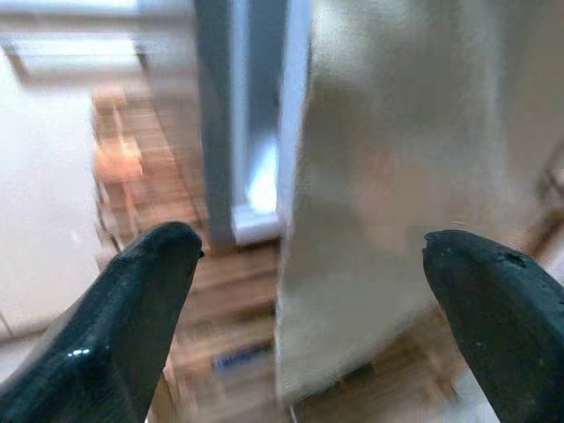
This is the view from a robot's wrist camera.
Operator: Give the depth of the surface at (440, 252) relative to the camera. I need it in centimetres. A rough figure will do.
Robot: The surface at (440, 252) sits about 9 centimetres away.
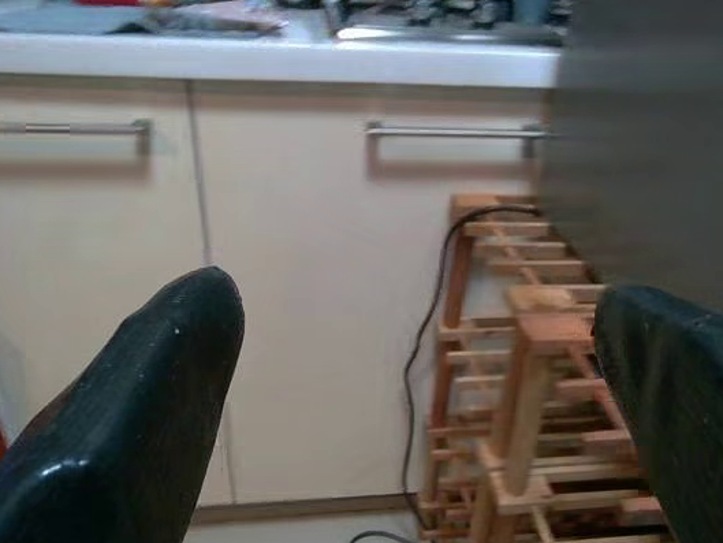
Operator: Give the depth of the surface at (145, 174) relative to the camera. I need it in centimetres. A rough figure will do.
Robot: The surface at (145, 174) sits about 61 centimetres away.
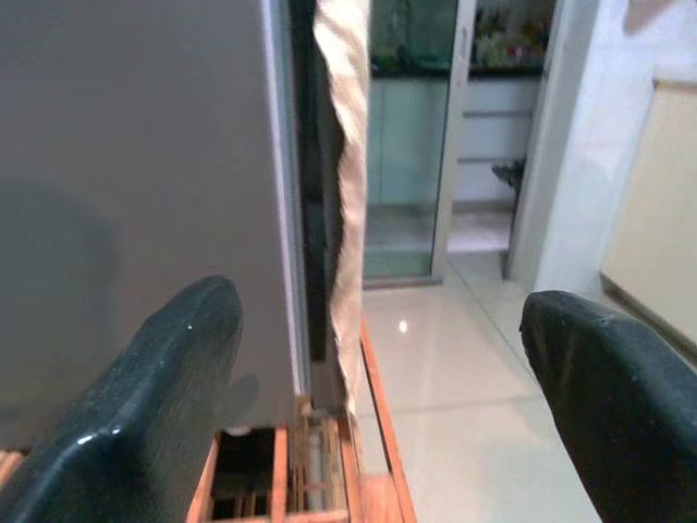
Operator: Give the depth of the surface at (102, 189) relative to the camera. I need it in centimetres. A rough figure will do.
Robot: The surface at (102, 189) sits about 21 centimetres away.
